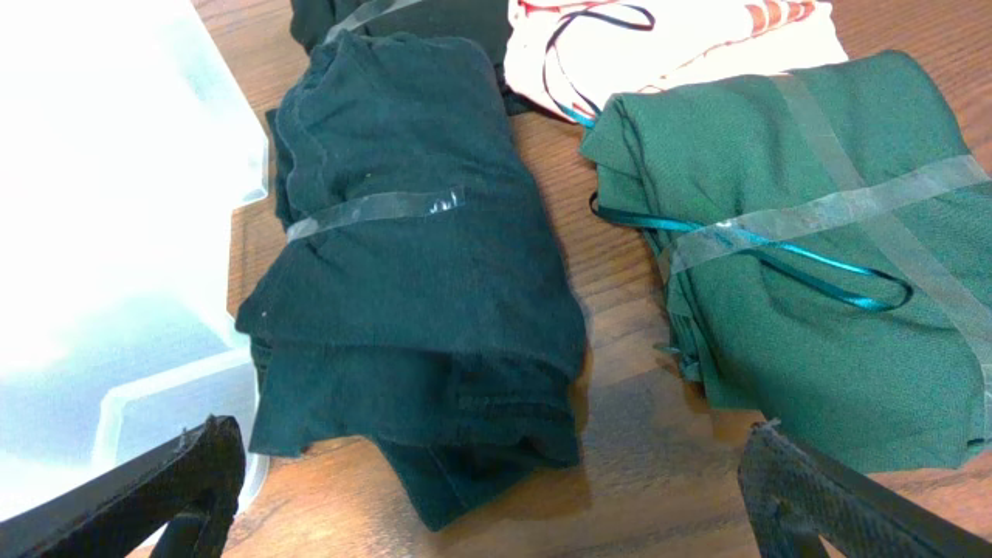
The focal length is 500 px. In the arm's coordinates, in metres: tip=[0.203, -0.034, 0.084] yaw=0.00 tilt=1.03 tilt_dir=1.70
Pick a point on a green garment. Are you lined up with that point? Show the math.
Green garment: at (865, 377)
Going straight down, the gripper lands at: (547, 528)
Offset right in the image ≈ 0.102 m
Offset up in the image ≈ 0.037 m
Image right, in the arm's axes = (cos(yaw), sin(yaw)) = (cos(0.00), sin(0.00)) = (1.000, 0.000)
Image up, in the arm's axes = (-sin(yaw), cos(yaw)) = (0.000, 1.000)
Move = offset right × image right + offset up × image up = 0.102 × (1.000, 0.000) + 0.037 × (0.000, 1.000) = (0.102, 0.037) m
Target = tip + move = (0.203, -0.034) + (0.102, 0.037) = (0.305, 0.003) m
Distance to move = √(0.102² + 0.037²) = 0.109 m
Lined up (within 0.02 m)? 0.109 ≥ 0.02, so no
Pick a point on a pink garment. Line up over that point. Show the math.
Pink garment: at (701, 41)
Going straight down, the gripper lands at: (547, 528)
Offset right in the image ≈ 0.090 m
Offset up in the image ≈ 0.209 m
Image right, in the arm's axes = (cos(yaw), sin(yaw)) = (cos(0.00), sin(0.00)) = (1.000, 0.000)
Image up, in the arm's axes = (-sin(yaw), cos(yaw)) = (0.000, 1.000)
Move = offset right × image right + offset up × image up = 0.090 × (1.000, 0.000) + 0.209 × (0.000, 1.000) = (0.090, 0.209) m
Target = tip + move = (0.203, -0.034) + (0.090, 0.209) = (0.293, 0.175) m
Distance to move = √(0.090² + 0.209²) = 0.228 m
Already lined up (within 0.02 m)? 0.228 ≥ 0.02, so no
